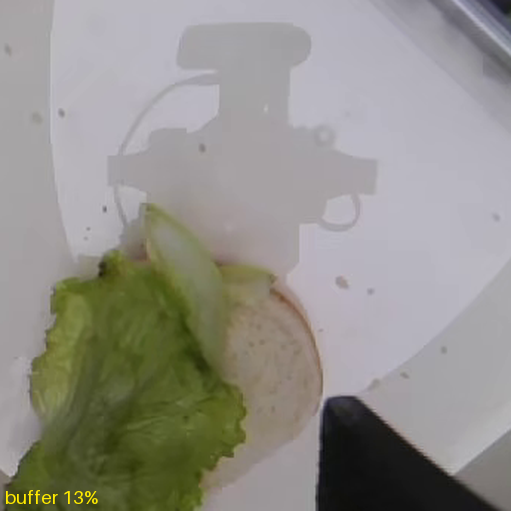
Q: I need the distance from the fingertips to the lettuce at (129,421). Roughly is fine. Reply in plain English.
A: Approximately 0.12 meters.
